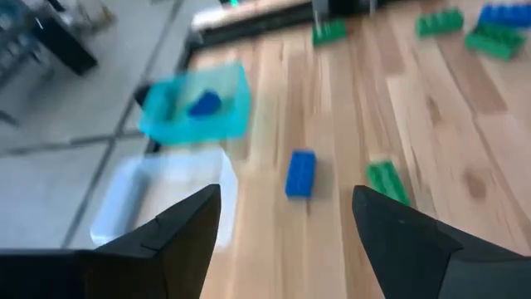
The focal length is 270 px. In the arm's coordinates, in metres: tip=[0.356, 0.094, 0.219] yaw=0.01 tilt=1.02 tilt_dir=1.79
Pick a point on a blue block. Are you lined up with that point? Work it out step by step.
Blue block: at (301, 171)
Spot straight below the gripper: (347, 290)
Error right in the picture ≈ -0.034 m
Error up in the picture ≈ 0.142 m
Picture right, in the arm's axes = (cos(yaw), sin(yaw)) = (cos(0.01), sin(0.01)) = (1.000, 0.010)
Picture up, in the arm's axes = (-sin(yaw), cos(yaw)) = (-0.010, 1.000)
Move = error right · picture right + error up · picture up = -0.034 · (1.000, 0.010) + 0.142 · (-0.010, 1.000) = (-0.035, 0.142) m
Goal = tip + move = (0.356, 0.094) + (-0.035, 0.142) = (0.321, 0.236) m
Length of the move = √((-0.035)² + 0.142²) = 0.146 m
Lined up (within 0.02 m)? 0.146 ≥ 0.02, so no
